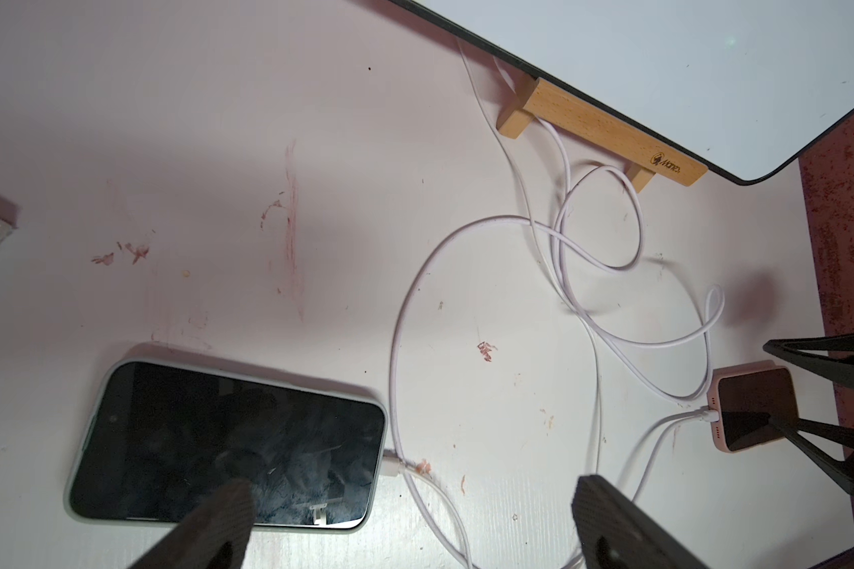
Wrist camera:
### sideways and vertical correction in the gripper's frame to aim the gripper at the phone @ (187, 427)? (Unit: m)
0.118 metres left; 0.047 metres down

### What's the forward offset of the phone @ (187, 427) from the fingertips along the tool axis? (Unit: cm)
approximately 6.8 centimetres

